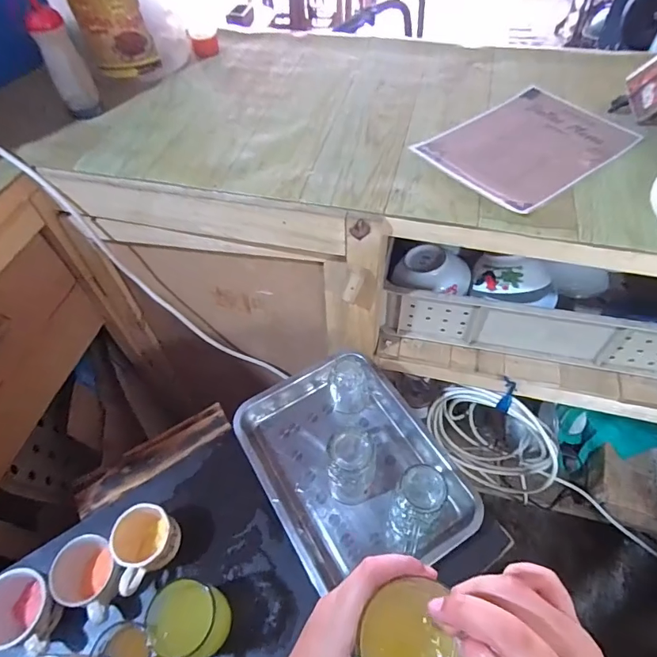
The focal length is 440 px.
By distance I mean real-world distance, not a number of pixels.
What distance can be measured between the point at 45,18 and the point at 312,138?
435 millimetres

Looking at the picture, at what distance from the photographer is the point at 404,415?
739 millimetres

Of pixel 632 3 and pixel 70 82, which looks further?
pixel 632 3

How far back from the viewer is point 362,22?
0.965 metres

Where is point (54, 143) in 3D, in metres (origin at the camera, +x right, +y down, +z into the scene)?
(-0.451, -0.304, 0.729)

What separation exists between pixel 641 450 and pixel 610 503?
0.573 ft

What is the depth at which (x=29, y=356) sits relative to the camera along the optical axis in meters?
0.774

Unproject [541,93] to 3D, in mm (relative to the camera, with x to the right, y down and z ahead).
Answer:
(365, -405, 761)

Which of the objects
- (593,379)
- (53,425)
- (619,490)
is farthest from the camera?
(619,490)

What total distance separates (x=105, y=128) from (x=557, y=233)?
0.725 meters

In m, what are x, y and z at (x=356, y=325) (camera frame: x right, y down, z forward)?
(0.050, -0.005, 0.790)

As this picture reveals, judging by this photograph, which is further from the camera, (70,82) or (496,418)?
(496,418)

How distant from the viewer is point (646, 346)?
2.447 ft

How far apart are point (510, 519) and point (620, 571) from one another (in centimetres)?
29.1

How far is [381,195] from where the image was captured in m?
0.625

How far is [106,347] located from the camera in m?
1.032

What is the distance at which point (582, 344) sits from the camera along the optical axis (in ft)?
2.543

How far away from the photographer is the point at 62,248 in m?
0.804

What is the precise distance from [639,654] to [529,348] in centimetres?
93.9

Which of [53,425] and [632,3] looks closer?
[53,425]

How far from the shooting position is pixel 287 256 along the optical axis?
2.381ft

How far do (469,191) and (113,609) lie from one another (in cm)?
73.7

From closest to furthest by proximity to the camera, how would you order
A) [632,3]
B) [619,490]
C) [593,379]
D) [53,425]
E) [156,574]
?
[156,574] < [593,379] < [53,425] < [619,490] < [632,3]
